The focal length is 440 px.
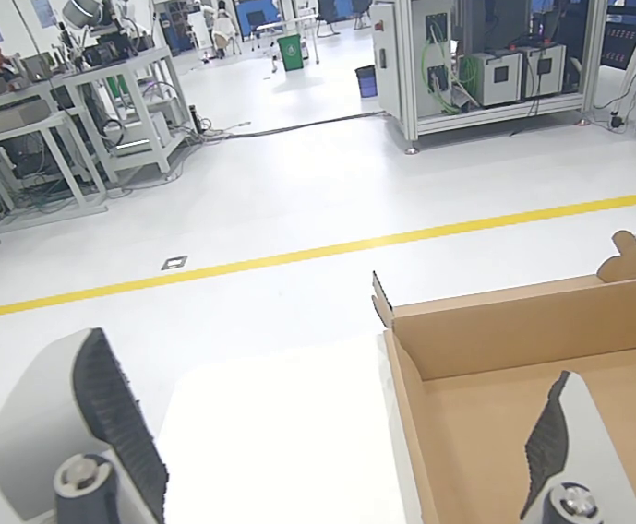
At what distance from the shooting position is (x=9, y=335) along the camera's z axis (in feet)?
6.67

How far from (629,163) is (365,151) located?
1.60 m

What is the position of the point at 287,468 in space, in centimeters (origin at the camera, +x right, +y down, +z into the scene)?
(-2.6, 17.2, 34.9)

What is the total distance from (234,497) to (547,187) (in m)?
2.38

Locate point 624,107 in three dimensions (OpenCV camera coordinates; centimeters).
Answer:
(193.3, -97.9, 289.4)

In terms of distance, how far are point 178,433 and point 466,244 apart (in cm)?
177.1

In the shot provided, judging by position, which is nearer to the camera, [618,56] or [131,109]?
[618,56]

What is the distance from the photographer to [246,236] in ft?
8.04

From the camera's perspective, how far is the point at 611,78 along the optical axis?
3055 millimetres

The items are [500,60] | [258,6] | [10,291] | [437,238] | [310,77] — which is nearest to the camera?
[437,238]

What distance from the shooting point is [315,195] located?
2.75m

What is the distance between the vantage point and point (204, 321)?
6.027ft

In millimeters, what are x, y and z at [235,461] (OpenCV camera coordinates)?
(-73, 173, 363)

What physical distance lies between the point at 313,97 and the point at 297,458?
5.08 m

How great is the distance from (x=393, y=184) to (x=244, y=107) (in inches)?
117.15

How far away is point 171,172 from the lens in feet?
11.83

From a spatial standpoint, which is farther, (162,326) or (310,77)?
(310,77)

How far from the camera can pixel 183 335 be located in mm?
1775

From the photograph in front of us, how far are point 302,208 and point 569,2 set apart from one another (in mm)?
2219

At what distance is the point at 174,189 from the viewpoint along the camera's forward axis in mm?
3341

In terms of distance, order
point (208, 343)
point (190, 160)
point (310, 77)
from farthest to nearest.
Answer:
point (310, 77) → point (190, 160) → point (208, 343)

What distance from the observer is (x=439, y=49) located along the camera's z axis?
2904 millimetres

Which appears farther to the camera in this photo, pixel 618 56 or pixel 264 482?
pixel 618 56
